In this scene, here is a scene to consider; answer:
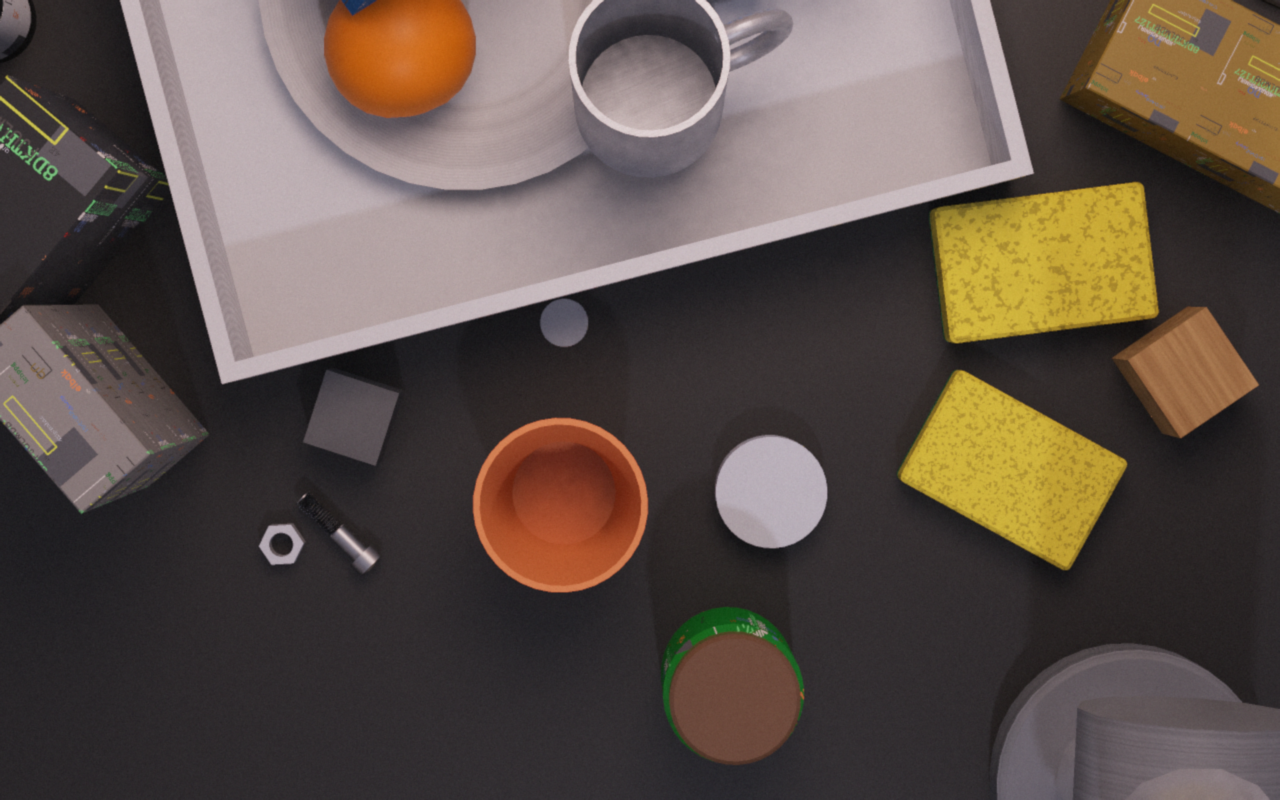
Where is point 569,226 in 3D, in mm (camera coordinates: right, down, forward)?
(-35, -87, 1420)

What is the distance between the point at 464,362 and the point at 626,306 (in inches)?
3.40

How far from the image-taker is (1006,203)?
1.392 m

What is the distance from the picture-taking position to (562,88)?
1.409m

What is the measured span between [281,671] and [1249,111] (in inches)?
21.72

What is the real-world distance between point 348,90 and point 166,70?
9.2 centimetres

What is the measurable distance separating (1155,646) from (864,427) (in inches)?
7.28

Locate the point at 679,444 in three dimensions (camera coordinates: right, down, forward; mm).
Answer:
(20, 22, 1428)

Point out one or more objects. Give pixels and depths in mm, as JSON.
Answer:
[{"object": "coin", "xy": [564, 322], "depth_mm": 1423}, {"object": "nut", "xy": [272, 553], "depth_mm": 1418}]

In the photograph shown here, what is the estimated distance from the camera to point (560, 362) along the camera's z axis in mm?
1426

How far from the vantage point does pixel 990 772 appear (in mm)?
1428

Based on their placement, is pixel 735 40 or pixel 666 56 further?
pixel 666 56

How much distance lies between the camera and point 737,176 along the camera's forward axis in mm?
1420

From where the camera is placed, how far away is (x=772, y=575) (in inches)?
56.31

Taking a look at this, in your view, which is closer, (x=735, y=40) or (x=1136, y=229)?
(x=735, y=40)

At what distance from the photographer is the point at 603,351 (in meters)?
1.426

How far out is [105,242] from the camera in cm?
136.7
